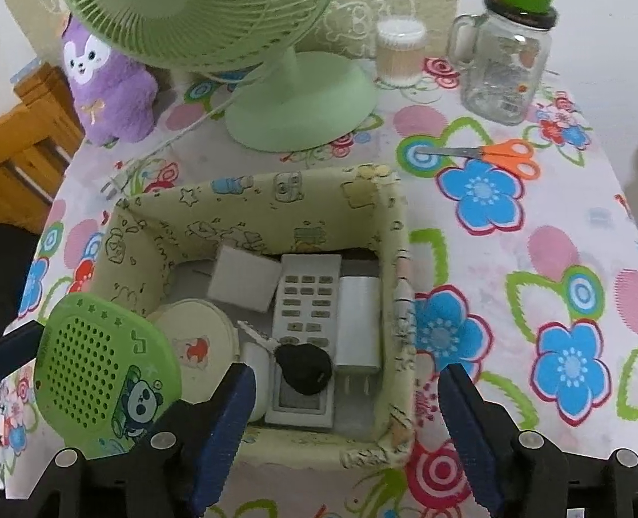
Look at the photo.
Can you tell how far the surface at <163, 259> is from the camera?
About 26.6 cm.
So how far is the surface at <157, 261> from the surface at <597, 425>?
About 37.2 cm.
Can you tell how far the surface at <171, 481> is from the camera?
About 6.4 cm.
